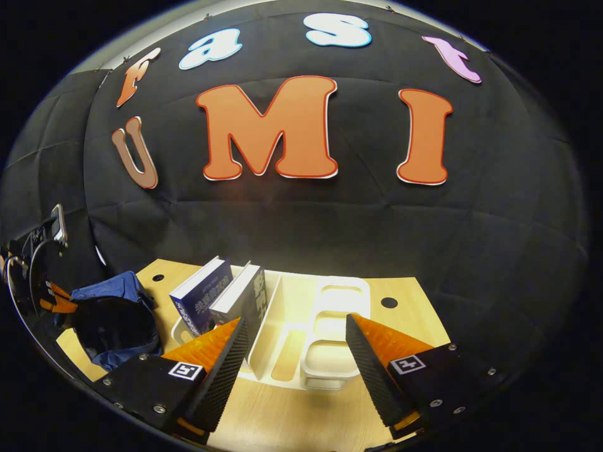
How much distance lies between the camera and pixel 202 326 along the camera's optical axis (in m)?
0.286

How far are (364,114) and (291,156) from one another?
210mm

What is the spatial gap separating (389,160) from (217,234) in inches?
21.82

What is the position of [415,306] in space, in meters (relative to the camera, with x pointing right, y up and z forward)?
(0.346, -0.268, 0.489)

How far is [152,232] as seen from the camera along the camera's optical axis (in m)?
0.637

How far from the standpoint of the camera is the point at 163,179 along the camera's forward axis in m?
0.507

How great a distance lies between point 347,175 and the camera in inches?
18.22

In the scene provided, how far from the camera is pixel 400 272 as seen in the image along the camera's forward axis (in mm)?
617

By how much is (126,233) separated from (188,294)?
657 millimetres

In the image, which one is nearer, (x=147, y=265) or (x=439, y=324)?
(x=439, y=324)

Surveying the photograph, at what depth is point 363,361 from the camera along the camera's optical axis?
0.293ft

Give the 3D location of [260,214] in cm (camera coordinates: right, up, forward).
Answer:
(-11.1, 3.7, 54.9)

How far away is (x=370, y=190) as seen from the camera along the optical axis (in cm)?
47.7

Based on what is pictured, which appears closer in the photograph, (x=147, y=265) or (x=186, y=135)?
(x=186, y=135)

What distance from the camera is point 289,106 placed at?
0.378 meters

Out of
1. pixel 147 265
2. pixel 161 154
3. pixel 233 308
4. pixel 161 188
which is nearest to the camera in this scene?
pixel 233 308

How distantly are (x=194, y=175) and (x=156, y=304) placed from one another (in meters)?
0.482

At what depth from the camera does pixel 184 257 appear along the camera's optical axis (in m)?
0.696

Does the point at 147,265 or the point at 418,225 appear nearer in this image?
the point at 418,225

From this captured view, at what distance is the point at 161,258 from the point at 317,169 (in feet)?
2.492

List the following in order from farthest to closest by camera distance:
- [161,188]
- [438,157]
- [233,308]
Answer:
[161,188] → [438,157] → [233,308]

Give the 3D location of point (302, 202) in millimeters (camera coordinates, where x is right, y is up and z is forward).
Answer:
(3, 69, 516)

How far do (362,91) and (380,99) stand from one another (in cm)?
4.7
